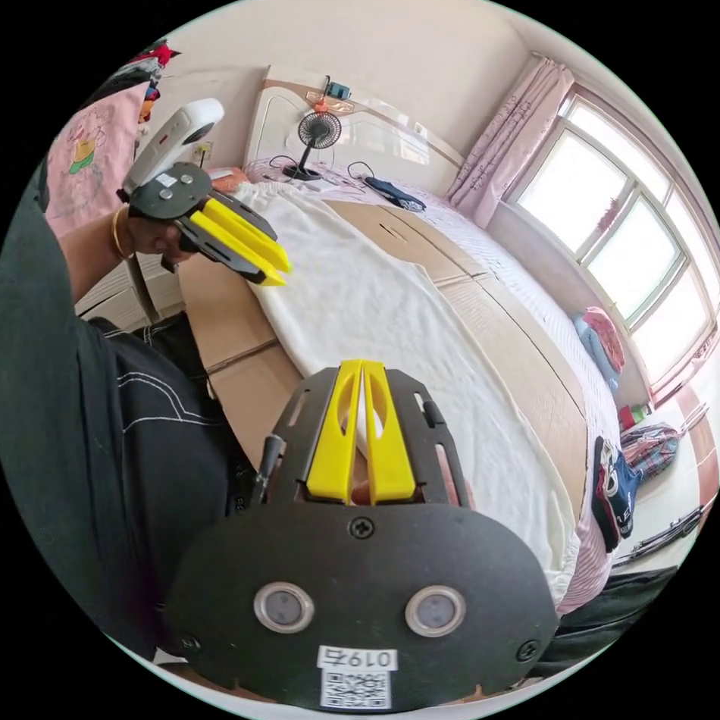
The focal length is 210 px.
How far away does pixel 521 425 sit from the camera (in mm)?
407

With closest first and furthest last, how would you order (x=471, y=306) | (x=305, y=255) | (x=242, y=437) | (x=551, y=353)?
(x=242, y=437) < (x=305, y=255) < (x=471, y=306) < (x=551, y=353)

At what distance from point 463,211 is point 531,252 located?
1.13 m

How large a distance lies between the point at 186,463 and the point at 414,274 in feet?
2.14

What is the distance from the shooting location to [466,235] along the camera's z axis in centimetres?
164.3

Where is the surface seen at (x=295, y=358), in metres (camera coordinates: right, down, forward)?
(-0.100, -0.002, 0.321)

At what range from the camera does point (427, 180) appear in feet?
6.82

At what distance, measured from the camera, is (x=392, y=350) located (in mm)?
393

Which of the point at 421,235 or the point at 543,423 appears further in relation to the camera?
the point at 421,235

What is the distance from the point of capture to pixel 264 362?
31.7cm

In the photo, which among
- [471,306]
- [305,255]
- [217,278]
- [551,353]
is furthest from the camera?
[551,353]

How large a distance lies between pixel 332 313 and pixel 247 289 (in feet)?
0.60

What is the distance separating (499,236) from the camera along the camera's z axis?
232.4 cm

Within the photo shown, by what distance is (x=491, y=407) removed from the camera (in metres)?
0.41

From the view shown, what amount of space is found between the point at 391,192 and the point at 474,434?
1.68 m

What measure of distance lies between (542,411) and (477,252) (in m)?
1.40

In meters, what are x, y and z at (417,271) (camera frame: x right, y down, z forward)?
(0.170, -0.266, 0.597)

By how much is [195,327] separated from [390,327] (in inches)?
14.54

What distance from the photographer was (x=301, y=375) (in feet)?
1.06

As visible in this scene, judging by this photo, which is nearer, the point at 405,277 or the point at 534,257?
the point at 405,277

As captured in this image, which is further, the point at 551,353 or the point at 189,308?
the point at 551,353

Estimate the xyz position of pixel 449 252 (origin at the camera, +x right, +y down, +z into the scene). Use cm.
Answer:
(45.1, -54.5, 94.9)

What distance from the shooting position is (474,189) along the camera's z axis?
2173 millimetres
